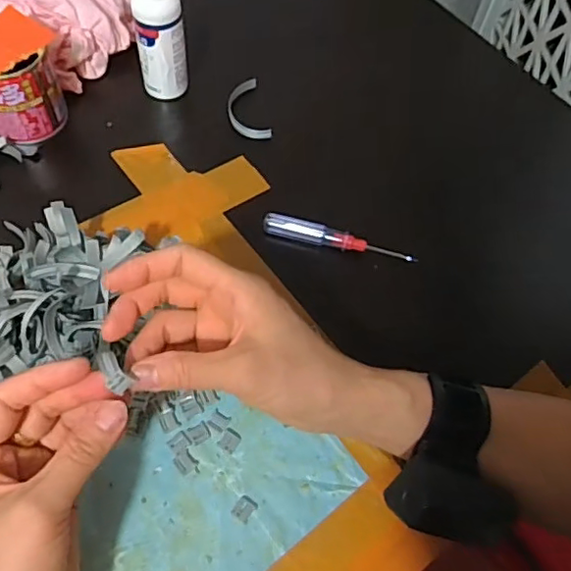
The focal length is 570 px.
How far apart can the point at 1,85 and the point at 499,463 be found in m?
0.430

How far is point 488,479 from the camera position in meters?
0.324

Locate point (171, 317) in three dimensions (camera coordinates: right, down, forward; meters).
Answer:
(-0.067, 0.019, 0.334)

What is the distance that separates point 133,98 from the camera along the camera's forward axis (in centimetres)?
53.7

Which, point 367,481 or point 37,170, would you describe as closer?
point 367,481

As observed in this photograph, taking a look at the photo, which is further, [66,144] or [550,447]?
[66,144]

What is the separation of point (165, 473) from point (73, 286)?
136 millimetres

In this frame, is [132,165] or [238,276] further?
[132,165]

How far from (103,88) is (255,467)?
0.372m

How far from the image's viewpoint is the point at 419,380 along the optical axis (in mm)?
328

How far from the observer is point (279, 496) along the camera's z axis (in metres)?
0.359

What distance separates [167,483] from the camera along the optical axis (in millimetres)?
357

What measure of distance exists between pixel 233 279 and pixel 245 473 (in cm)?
13.5

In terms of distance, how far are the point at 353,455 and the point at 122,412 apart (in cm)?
16.3

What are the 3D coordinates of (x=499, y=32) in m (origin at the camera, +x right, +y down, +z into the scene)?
(0.334, -0.394, 0.894)

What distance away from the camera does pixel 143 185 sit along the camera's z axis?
0.470m

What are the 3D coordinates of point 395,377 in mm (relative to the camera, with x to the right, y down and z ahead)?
(63, 52, 325)

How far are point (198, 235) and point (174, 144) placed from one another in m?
0.147

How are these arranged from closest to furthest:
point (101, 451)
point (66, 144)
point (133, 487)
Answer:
point (101, 451), point (133, 487), point (66, 144)

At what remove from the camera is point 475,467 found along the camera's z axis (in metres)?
0.320

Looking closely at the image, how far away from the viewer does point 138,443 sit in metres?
0.367

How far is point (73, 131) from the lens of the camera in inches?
20.88

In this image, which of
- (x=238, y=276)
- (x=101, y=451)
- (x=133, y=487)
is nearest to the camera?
(x=101, y=451)
